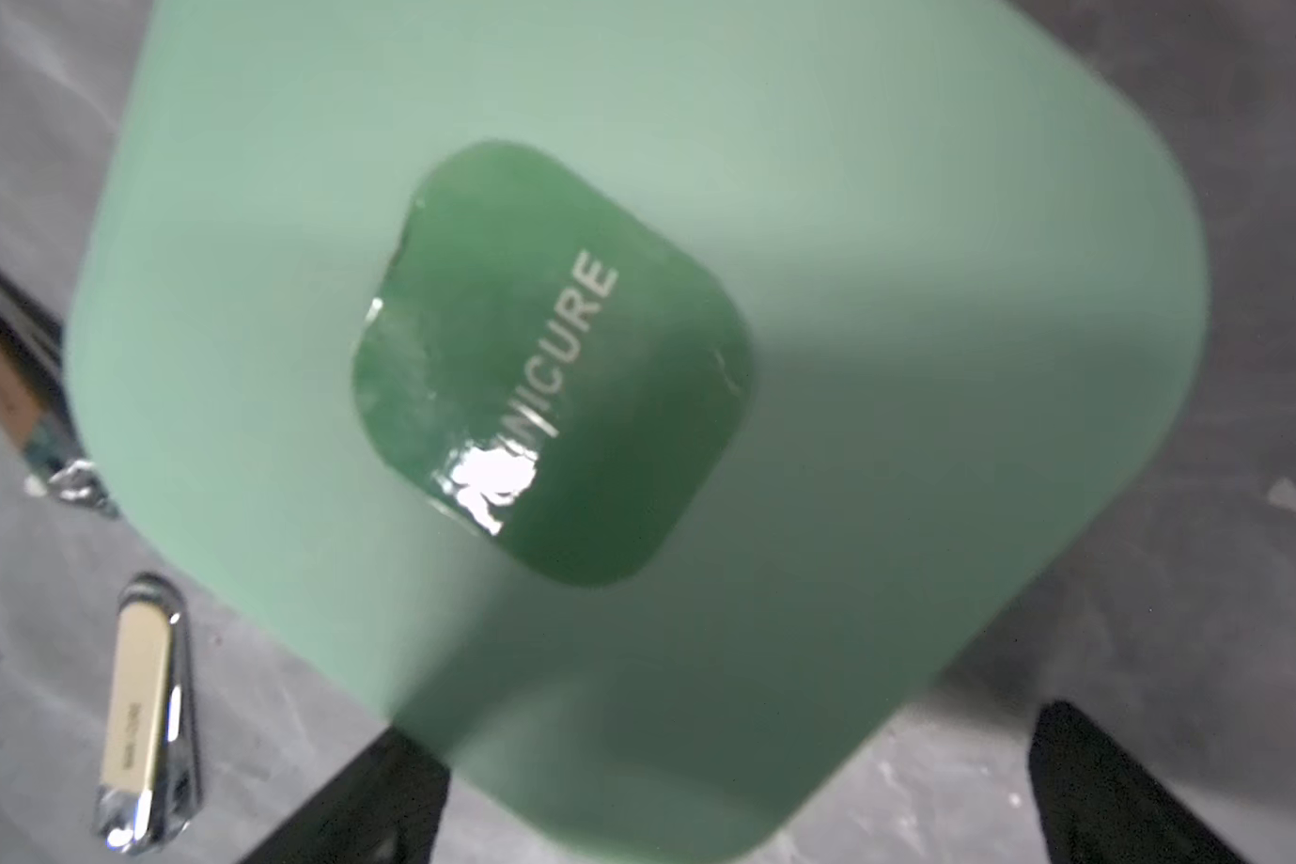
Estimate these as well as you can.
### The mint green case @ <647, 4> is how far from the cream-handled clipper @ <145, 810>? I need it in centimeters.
17.2

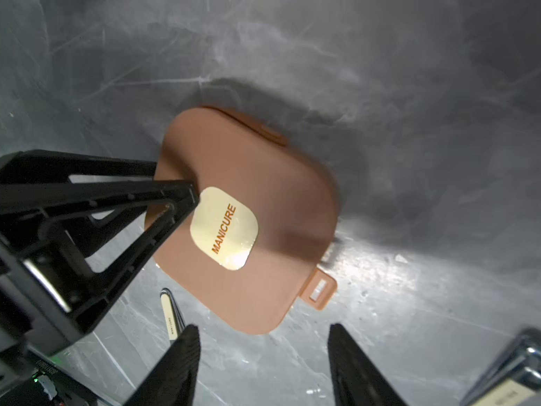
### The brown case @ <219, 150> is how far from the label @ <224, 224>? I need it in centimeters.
3.8

